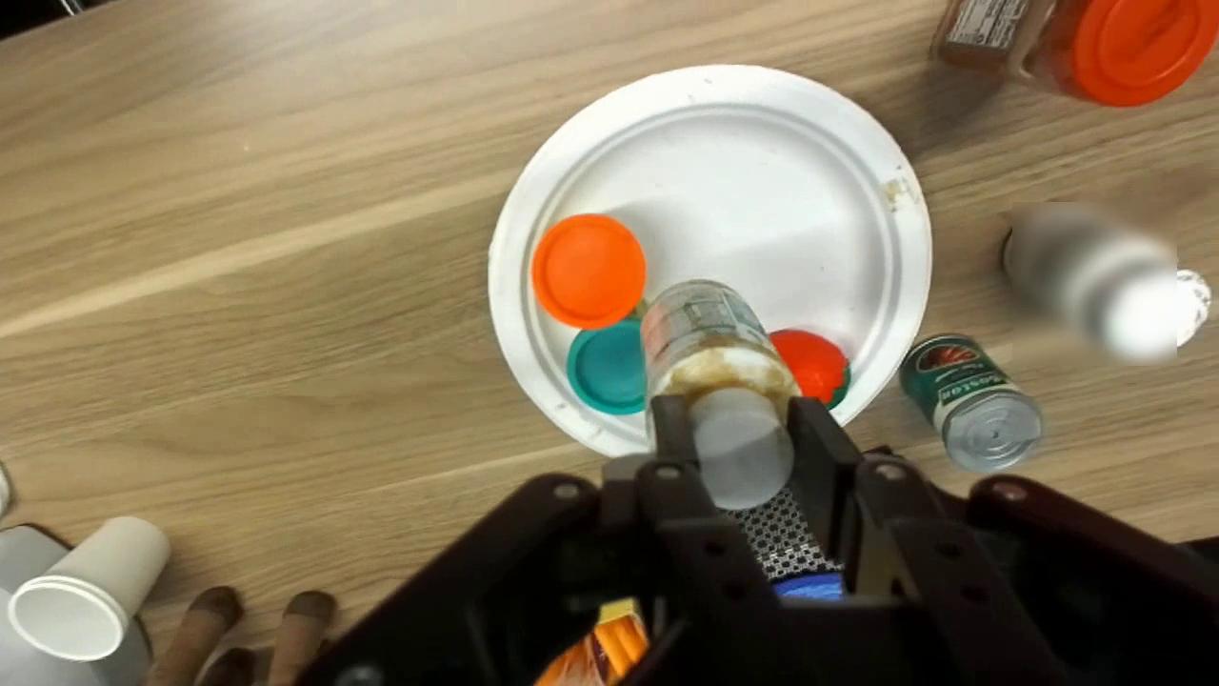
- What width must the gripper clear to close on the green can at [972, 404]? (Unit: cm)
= 4.5
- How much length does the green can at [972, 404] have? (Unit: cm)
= 7.6
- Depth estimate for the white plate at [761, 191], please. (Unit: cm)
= 34.5
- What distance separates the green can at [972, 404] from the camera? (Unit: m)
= 0.327
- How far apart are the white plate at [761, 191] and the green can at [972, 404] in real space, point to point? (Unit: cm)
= 14.2
